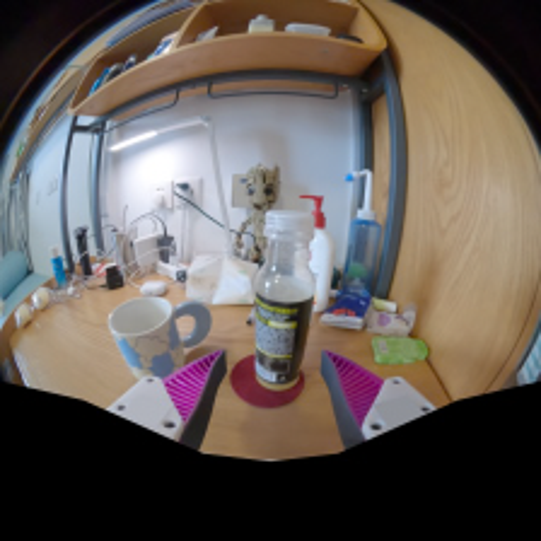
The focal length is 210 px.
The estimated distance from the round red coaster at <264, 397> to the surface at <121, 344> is 16.5 centimetres.
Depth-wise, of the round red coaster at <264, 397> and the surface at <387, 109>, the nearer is the round red coaster at <264, 397>.
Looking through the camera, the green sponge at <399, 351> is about 24.7 centimetres away.
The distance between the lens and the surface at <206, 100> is 43.6 centimetres.
